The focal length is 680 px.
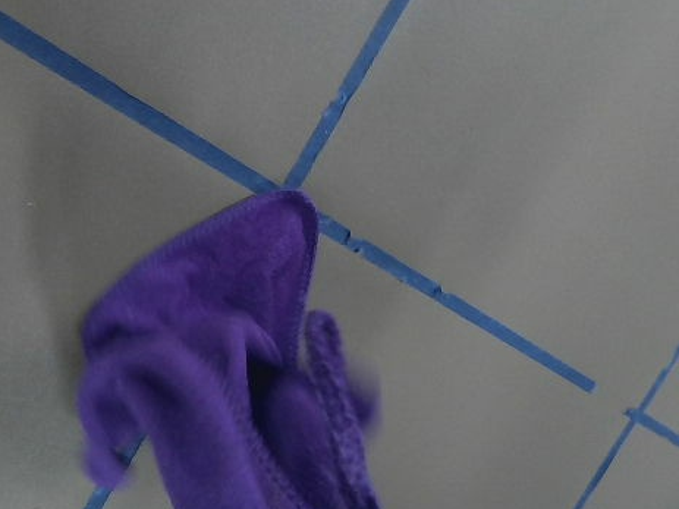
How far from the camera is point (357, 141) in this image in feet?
1.228

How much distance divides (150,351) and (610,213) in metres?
0.341

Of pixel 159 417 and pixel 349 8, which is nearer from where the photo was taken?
pixel 159 417

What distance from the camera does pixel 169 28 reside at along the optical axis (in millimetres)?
307

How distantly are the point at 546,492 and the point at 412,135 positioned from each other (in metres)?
0.333

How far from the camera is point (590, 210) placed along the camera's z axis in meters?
0.482

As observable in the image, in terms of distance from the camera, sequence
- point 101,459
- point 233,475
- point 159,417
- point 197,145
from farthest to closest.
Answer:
point 101,459 > point 197,145 > point 159,417 > point 233,475

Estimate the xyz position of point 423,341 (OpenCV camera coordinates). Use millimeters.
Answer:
(54, 56, 444)

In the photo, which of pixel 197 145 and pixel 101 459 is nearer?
pixel 197 145

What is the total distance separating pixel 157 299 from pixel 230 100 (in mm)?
105

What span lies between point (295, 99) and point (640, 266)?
1.048ft

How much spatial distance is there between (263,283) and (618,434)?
0.377 meters

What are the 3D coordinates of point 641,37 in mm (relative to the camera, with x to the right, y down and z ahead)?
(196, -141, 453)

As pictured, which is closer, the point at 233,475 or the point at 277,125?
the point at 233,475

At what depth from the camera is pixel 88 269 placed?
0.323 m

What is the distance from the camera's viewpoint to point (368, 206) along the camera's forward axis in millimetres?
391

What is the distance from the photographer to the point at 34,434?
13.21 inches

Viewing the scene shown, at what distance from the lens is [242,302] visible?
1.174ft

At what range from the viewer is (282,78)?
0.341 meters

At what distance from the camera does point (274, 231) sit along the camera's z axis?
14.14 inches

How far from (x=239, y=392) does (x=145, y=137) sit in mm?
128

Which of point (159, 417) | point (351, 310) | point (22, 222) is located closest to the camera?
point (159, 417)

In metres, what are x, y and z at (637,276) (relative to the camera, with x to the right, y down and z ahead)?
(0.225, 0.017, 0.529)
